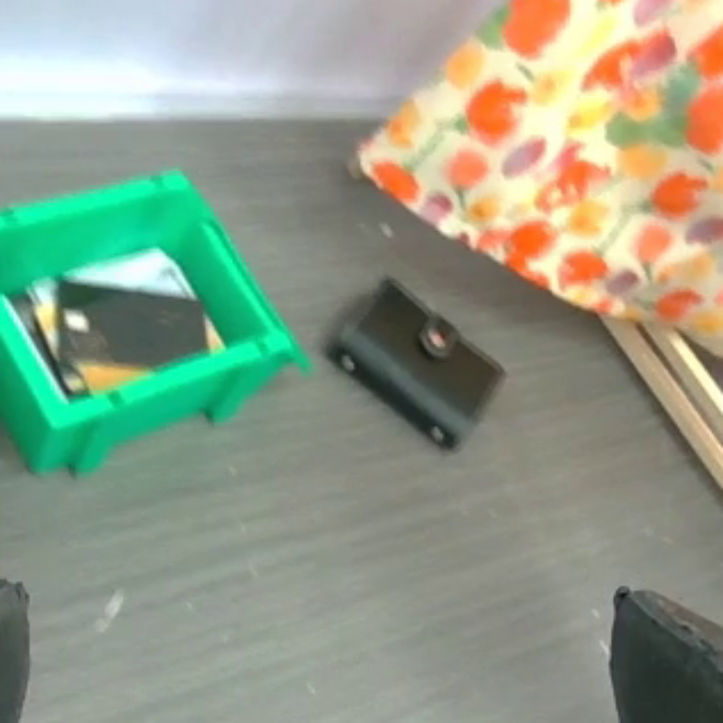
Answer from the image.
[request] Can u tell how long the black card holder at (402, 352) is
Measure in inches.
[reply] 4.0 inches
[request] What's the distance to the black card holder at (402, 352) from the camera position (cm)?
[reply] 62.2 centimetres
